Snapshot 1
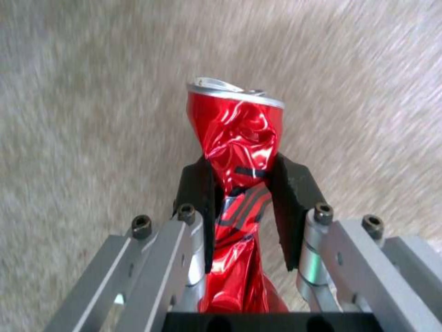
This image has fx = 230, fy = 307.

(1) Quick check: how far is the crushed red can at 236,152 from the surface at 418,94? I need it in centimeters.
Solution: 13.9 cm
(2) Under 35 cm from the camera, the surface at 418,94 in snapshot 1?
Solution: Yes
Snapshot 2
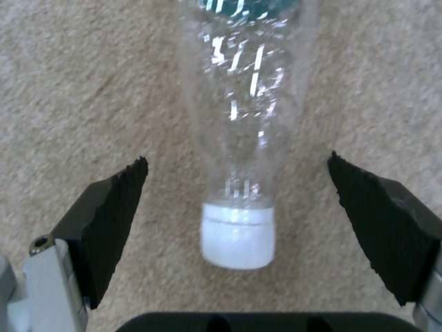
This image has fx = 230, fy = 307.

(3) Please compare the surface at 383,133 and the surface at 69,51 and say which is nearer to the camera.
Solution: The surface at 383,133
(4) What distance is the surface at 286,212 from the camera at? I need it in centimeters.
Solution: 11.4 cm
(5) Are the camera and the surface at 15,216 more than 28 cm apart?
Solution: No
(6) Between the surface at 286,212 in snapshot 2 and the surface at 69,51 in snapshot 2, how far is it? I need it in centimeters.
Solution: 14.8 cm
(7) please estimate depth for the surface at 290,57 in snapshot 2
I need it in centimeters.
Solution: 11.3 cm
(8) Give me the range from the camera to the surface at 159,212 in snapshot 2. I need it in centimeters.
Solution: 12.4 cm
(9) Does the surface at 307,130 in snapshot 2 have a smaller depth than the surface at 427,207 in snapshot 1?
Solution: Yes
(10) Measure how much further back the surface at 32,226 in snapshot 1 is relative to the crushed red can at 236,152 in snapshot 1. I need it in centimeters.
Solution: 7.6 cm
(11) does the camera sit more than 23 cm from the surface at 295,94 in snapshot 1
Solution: No
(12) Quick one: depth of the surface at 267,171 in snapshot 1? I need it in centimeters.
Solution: 12.1 cm
